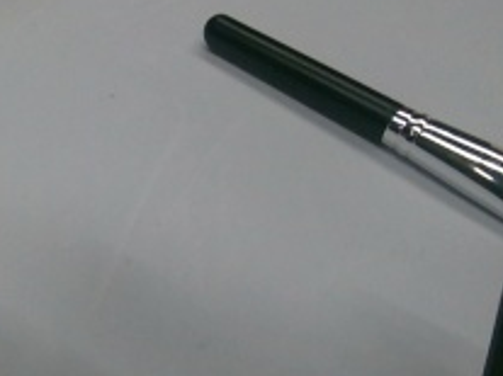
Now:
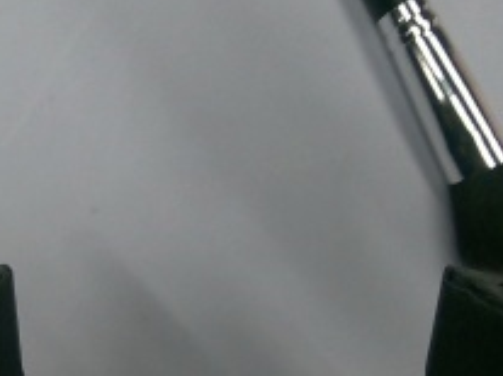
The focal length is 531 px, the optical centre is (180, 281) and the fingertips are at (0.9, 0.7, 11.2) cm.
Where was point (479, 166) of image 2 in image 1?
out of view
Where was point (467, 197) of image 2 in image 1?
out of view
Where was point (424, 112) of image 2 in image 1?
[460, 183]
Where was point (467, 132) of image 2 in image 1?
out of view
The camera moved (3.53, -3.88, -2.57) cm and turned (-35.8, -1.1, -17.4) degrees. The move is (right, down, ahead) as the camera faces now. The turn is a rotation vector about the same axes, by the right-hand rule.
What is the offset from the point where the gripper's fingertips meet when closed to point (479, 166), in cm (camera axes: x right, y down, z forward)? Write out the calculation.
Same point in image 1: out of view, so can't triangulate
Estimated depth ≈ 12.9 cm
Right of the camera = (x - centre x) * depth / focal length = (479 - 180) * 12.9 / 531 = 7.3 cm
Down from the camera = (y - centre y) * depth / focal length = (166 - 281) * 12.9 / 531 = -2.8 cm
Offset = (right, down, depth) - fingertips = (7.3, -2.8, 12.9) - (0.9, 0.7, 11.2) = (6.4, -3.5, 1.7) cm
If I closed now, would that point be between the fingertips? no
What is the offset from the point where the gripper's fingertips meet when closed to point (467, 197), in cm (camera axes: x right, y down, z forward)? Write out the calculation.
Same point in image 1: out of view, so can't triangulate
Estimated depth ≈ 13.3 cm
Right of the camera = (x - centre x) * depth / focal length = (467 - 180) * 13.3 / 531 = 7.2 cm
Down from the camera = (y - centre y) * depth / focal length = (197 - 281) * 13.3 / 531 = -2.1 cm
Offset = (right, down, depth) - fingertips = (7.2, -2.1, 13.3) - (0.9, 0.7, 11.2) = (6.3, -2.8, 2.1) cm
If I closed now, would that point be between the fingertips? no
